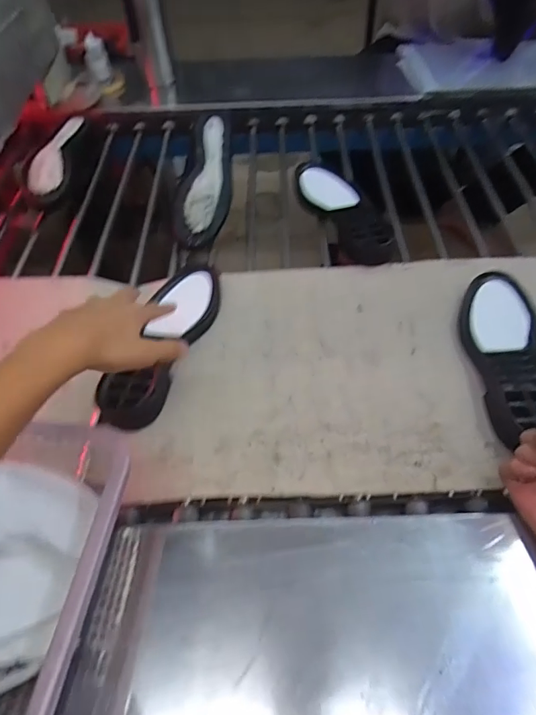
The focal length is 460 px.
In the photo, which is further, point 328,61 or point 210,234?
point 328,61

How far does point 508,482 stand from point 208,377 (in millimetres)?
335

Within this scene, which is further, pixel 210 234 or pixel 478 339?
pixel 210 234

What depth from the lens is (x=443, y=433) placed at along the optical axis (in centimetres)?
50.1

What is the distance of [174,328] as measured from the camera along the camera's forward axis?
1.937ft

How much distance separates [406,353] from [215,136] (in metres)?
0.464

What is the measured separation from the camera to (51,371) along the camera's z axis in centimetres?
33.0

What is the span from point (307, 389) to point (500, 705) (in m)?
0.324

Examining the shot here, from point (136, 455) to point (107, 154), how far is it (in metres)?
0.643

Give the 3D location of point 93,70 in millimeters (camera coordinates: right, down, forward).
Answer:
(-361, -593, 954)

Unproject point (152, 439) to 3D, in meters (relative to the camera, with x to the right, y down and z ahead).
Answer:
(-0.127, 0.091, 0.511)

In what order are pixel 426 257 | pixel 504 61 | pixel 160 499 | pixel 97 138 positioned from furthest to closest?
pixel 504 61 > pixel 97 138 > pixel 426 257 > pixel 160 499

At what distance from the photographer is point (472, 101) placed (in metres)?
0.928

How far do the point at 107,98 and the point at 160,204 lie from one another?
16.25 inches

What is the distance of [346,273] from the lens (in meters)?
0.656

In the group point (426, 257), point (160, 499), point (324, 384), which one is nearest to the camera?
point (160, 499)

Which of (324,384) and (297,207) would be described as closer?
(324,384)

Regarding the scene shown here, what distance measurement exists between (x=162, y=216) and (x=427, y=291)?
45.1 centimetres

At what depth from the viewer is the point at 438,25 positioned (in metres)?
1.155

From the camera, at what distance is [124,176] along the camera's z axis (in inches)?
32.74

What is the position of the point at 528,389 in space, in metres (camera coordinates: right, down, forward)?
(0.282, 0.035, 0.501)

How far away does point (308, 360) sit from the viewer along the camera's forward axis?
0.565m

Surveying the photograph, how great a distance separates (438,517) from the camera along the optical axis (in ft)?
1.362
